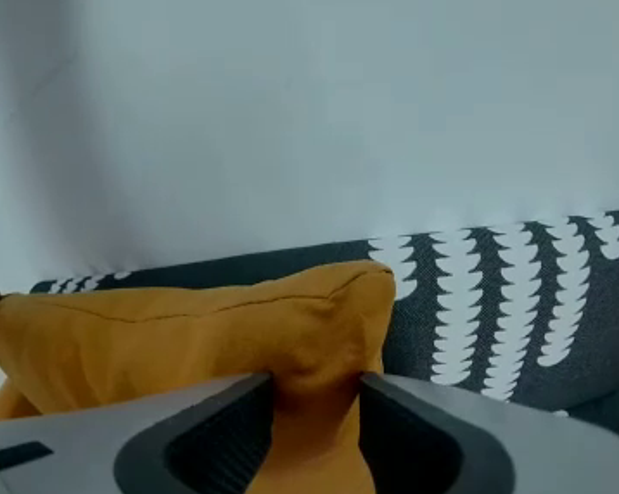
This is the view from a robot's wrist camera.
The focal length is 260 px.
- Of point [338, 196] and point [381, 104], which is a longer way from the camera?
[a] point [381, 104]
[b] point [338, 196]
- b
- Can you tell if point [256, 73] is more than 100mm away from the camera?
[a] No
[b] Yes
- b
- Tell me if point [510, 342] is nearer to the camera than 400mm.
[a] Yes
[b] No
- a
